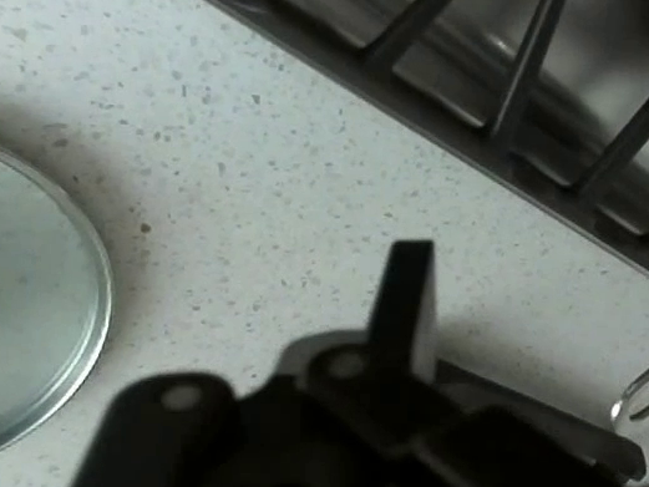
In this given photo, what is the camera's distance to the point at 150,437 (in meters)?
0.107

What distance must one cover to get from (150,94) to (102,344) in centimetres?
11.9

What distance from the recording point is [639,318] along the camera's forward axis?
0.533 metres

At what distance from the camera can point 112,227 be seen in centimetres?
39.6

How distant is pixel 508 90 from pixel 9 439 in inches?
10.16

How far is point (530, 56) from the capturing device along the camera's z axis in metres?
0.356

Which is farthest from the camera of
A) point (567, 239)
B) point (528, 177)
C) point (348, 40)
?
point (567, 239)

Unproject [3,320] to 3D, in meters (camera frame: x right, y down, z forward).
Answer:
(-0.124, 0.030, 0.400)

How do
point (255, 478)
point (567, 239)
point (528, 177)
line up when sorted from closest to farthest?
point (255, 478) → point (528, 177) → point (567, 239)

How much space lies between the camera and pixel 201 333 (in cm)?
44.2

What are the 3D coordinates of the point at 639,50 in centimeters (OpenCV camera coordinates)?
(15.6, -9.6, 43.1)

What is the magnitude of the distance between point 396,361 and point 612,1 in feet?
1.124

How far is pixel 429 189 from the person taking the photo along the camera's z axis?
0.434 meters

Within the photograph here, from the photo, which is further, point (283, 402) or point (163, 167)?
point (163, 167)

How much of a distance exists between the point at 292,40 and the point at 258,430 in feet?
0.773

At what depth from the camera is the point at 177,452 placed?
0.104 m

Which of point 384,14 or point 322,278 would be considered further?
point 322,278

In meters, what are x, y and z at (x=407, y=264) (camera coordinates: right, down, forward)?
(0.013, 0.003, 0.147)

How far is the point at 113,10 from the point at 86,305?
13.0cm

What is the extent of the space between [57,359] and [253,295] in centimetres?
8.4

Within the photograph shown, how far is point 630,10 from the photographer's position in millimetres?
419

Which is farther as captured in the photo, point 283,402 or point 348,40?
point 348,40

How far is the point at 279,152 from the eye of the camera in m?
0.398
